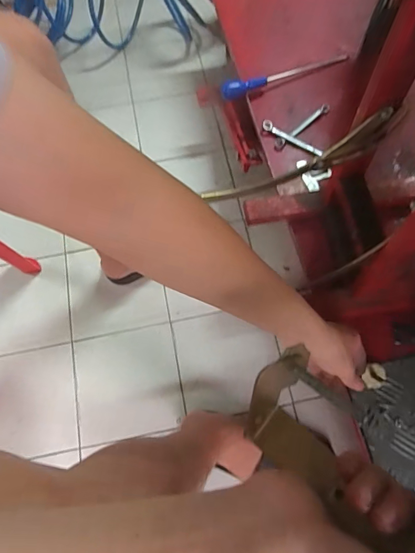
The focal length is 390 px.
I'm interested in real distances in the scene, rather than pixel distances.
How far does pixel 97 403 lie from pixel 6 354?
0.207 m

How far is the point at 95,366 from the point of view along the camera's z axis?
2.482 feet

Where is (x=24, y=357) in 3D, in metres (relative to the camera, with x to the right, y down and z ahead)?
(-0.355, 0.158, 0.759)

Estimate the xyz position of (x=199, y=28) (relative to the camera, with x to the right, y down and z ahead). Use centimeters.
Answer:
(-2.0, -66.7, 104.9)

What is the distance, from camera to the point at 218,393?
727 mm

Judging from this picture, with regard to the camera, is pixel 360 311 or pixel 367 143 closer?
pixel 367 143

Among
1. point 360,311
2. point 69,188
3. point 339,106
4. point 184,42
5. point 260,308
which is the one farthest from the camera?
point 184,42

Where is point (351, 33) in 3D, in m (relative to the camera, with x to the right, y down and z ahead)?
(0.288, -0.486, 0.780)

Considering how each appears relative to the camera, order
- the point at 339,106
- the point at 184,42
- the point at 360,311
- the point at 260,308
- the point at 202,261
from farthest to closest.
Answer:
the point at 184,42
the point at 339,106
the point at 360,311
the point at 260,308
the point at 202,261

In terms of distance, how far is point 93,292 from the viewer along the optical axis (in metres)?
0.810

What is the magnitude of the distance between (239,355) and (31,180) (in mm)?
595

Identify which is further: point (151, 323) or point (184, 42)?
point (184, 42)

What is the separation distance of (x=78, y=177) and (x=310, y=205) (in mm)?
481

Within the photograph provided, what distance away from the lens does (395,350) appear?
0.574m

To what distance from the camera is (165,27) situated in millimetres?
1092

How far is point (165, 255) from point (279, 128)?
1.684 ft

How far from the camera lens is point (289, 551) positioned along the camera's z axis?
0.163m

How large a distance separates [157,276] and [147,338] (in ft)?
1.499

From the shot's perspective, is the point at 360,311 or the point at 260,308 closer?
the point at 260,308

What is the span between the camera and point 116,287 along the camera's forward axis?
2.647ft

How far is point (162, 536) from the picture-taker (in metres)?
0.175

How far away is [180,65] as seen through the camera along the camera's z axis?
1.010 m

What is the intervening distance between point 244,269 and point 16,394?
23.32 inches
